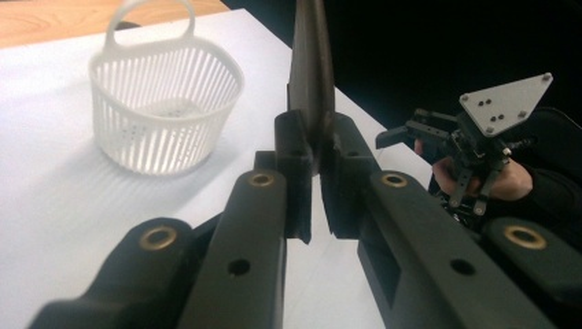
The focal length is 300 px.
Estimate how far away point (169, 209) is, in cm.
28.7
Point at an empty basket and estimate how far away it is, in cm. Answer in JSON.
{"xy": [164, 108], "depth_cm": 34.8}
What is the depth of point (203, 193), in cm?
31.3
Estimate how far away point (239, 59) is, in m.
0.489
